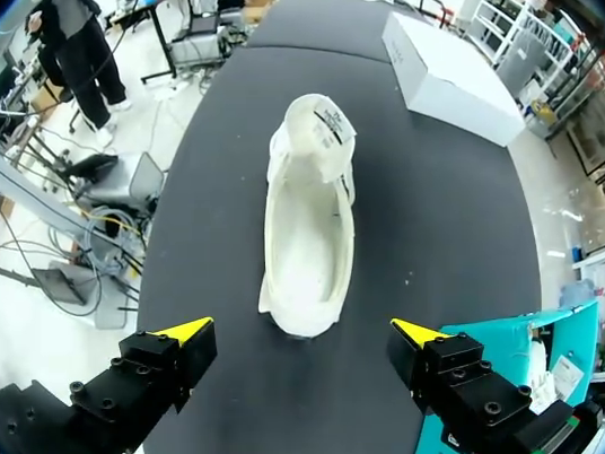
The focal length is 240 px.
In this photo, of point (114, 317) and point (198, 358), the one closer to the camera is point (198, 358).
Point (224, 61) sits 57.7 in from the camera.
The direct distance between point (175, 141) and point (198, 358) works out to 59.2 in.
